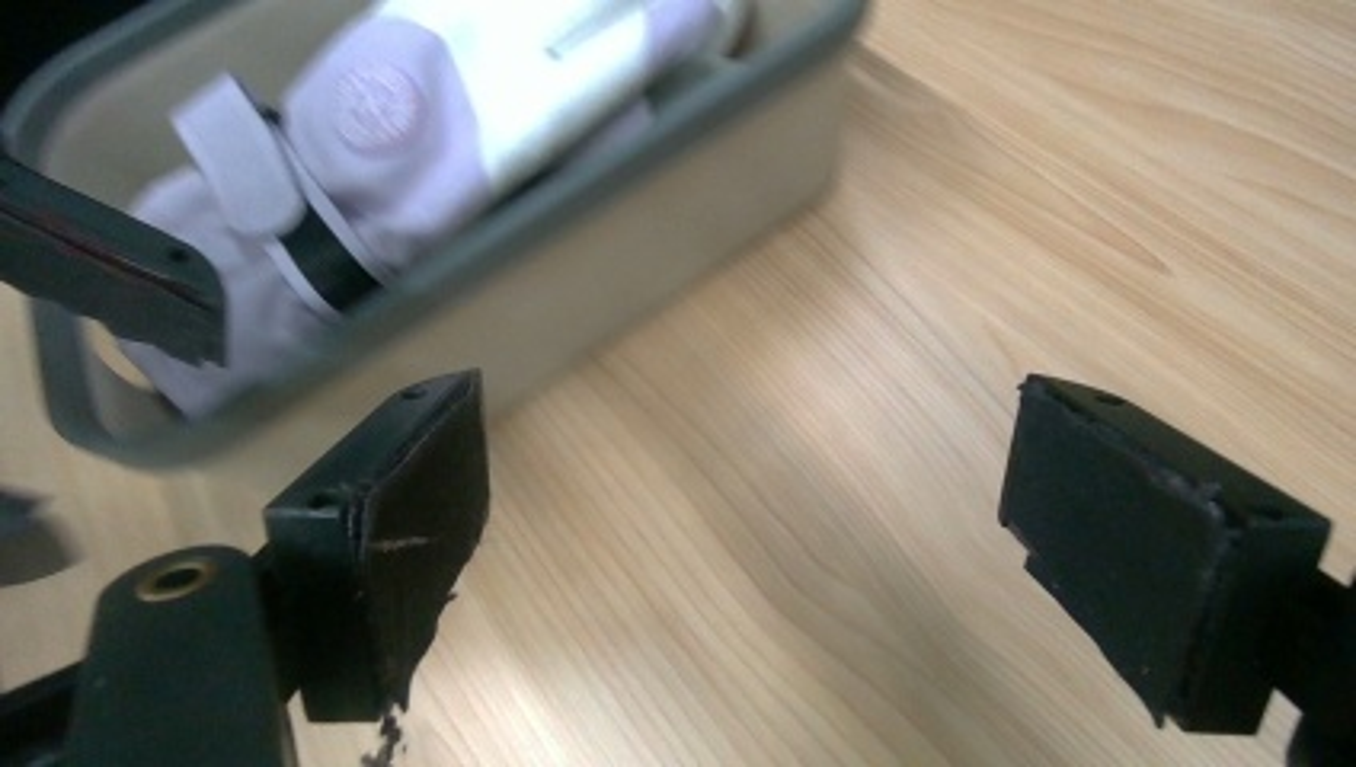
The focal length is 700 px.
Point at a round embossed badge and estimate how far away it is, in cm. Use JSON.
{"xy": [378, 116], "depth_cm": 23.0}
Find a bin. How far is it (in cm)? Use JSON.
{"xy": [580, 254], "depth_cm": 20.9}
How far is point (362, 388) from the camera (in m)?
0.196
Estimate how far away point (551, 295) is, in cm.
21.7
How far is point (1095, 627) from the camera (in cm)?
8.1
